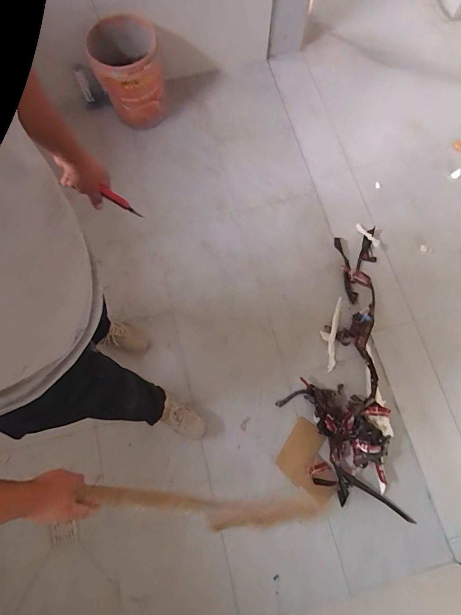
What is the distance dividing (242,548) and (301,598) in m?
0.250

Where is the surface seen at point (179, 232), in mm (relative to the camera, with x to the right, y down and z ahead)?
(-253, -370, 1663)

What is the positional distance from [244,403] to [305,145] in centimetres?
129.3

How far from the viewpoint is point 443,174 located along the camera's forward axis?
1697 millimetres

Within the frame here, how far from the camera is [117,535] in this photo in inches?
50.97

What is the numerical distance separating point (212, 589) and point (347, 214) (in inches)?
64.81

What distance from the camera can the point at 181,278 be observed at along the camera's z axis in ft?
5.245

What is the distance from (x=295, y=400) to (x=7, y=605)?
4.212 feet

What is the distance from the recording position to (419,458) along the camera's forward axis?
1379mm

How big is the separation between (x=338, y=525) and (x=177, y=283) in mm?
1194

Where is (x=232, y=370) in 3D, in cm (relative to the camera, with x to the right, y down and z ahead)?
(0.9, 27.5, 146.0)

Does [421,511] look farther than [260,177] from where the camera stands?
No

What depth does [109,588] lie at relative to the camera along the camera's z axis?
1.219m

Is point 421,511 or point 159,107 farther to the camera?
point 159,107

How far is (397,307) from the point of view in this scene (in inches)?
59.42

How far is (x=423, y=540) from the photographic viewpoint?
1219 millimetres

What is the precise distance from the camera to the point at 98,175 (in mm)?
726

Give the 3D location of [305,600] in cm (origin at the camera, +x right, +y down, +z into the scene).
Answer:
(25.6, 100.0, 114.9)

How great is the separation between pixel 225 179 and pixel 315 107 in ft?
1.981

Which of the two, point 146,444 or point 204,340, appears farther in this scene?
point 204,340

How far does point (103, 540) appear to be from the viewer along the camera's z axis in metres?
1.281
